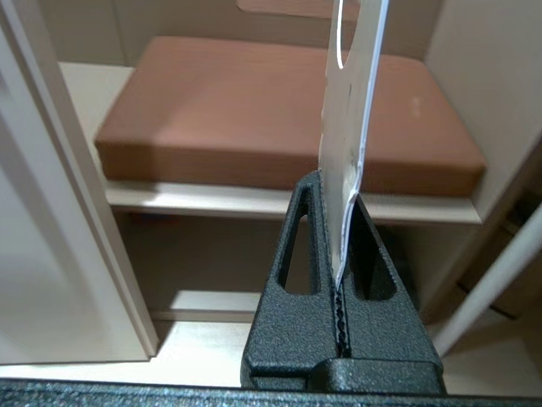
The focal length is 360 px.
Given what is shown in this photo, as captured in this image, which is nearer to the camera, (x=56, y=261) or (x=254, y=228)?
(x=56, y=261)

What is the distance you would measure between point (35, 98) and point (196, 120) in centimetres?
28.8

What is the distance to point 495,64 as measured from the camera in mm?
632

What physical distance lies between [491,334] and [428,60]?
2.470 feet

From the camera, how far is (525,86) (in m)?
0.554

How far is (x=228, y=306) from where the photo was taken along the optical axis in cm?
91.3

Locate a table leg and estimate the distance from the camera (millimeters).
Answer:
(529, 242), 580 millimeters

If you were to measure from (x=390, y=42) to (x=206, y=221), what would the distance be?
2.303ft

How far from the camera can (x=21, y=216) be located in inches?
20.45

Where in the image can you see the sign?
(346, 130)

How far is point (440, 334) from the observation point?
0.848m

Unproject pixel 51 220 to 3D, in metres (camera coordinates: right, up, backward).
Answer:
(-0.310, -0.024, -0.525)

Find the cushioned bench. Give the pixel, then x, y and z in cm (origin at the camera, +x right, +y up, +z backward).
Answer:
(287, 113), at (3.1, 17.2, -69.5)

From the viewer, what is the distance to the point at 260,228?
107.9cm

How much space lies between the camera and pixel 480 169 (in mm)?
645

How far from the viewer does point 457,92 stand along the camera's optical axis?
76.1cm

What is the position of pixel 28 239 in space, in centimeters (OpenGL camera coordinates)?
(-35.9, -5.3, -55.1)

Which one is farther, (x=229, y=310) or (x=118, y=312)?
(x=229, y=310)

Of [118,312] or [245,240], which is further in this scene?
[245,240]

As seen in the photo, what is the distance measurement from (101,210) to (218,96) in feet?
1.033
